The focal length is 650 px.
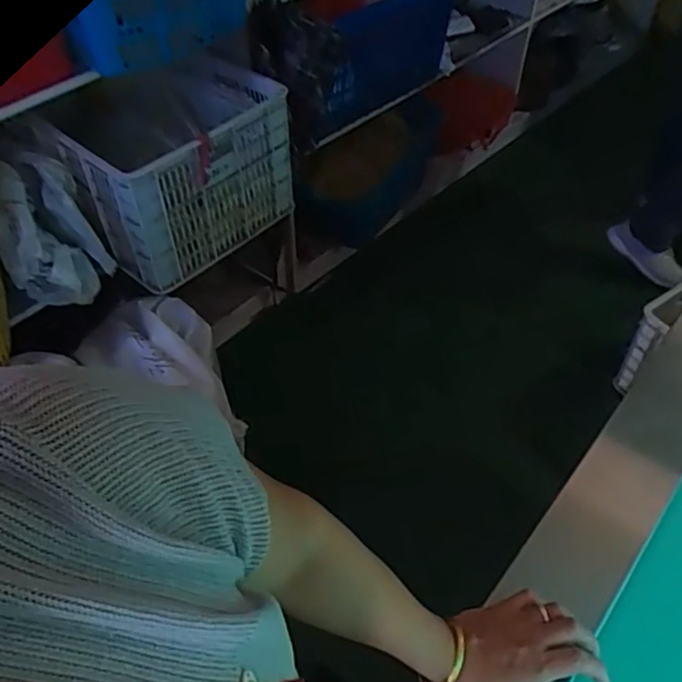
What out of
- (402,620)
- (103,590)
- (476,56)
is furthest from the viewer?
(476,56)

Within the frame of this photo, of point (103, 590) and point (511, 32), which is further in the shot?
point (511, 32)

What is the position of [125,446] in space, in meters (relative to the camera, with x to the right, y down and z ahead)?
(-0.078, 0.038, 0.238)

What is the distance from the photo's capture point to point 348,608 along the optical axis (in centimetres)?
50.3

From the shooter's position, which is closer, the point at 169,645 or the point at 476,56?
the point at 169,645

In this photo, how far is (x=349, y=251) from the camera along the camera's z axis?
2.20m

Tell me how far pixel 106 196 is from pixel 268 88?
0.42 metres

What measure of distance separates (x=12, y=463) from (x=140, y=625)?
0.07 m

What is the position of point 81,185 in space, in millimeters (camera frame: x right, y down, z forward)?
(-530, -317, 1339)

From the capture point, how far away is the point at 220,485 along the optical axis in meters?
0.28

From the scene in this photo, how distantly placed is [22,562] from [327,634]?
0.36 m

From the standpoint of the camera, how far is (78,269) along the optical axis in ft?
4.47

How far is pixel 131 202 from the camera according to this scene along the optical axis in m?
1.23

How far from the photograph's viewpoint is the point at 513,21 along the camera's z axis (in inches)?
100.01

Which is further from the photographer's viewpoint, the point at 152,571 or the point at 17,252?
the point at 17,252

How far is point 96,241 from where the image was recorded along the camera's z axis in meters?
1.40

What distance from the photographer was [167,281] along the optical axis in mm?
1391

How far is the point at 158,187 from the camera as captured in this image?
125.6cm

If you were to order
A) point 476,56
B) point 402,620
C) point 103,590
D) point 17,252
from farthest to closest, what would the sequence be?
point 476,56
point 17,252
point 402,620
point 103,590

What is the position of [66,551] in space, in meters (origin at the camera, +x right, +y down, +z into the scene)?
(-0.089, 0.068, 0.212)

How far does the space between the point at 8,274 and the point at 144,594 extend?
1.25m

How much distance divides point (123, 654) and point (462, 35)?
247.2 centimetres
